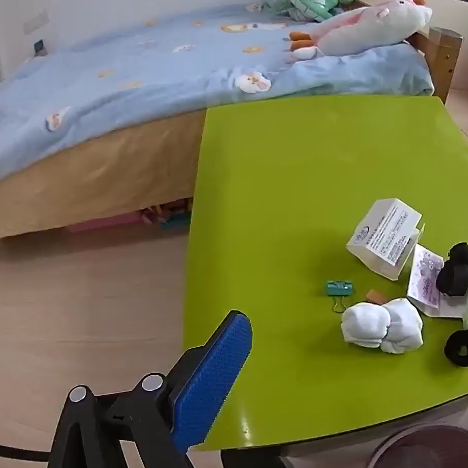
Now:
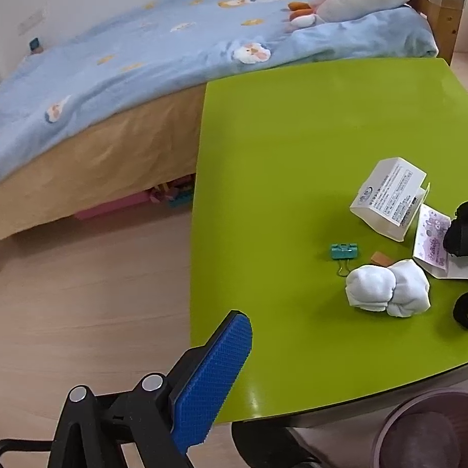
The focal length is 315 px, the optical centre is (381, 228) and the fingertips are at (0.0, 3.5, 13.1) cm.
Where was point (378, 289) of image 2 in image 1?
[374, 327]
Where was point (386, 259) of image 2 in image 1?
[381, 297]
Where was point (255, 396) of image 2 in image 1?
[247, 425]
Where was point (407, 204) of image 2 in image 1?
[402, 244]
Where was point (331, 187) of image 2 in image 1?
[326, 224]
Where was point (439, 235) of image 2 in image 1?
[432, 275]
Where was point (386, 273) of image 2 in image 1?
[381, 311]
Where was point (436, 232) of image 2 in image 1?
[430, 272]
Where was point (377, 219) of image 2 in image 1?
[372, 258]
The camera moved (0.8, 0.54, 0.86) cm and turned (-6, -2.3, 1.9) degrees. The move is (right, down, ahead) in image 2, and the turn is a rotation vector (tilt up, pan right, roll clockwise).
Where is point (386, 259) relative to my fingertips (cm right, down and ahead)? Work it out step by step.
Same point in image 1: (381, 297)
Lens distortion: small
With the camera's turn undone = (381, 297) rotated by (6, 2.3, -1.9) degrees = (395, 263)
Shift in x = 395 - 386 = 9 px, too small to triangulate
Estimated depth ≈ 29.7 cm
Right of the camera = (x - centre x) × depth / focal length = (386 - 381) × 29.7 / 315 = 0.5 cm
Down from the camera = (y - centre y) × depth / focal length = (259 - 228) × 29.7 / 315 = 2.9 cm
From the fingertips = (right, down, depth) - fingertips = (0.5, 2.9, 29.7) - (0.0, 3.5, 13.1) = (0.5, -0.6, 16.6) cm
Between the fingers? no
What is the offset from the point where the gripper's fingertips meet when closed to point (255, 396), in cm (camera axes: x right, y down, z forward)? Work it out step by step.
Same point in image 1: (247, 425)
Lens distortion: too large to triangulate
Estimated depth ≈ 21.6 cm
Right of the camera ≈ -10.3 cm
Down from the camera ≈ 13.7 cm
From the fingertips = (right, down, depth) - fingertips = (-10.3, 13.7, 21.6) - (0.0, 3.5, 13.1) = (-10.3, 10.2, 8.5) cm
Between the fingers? no
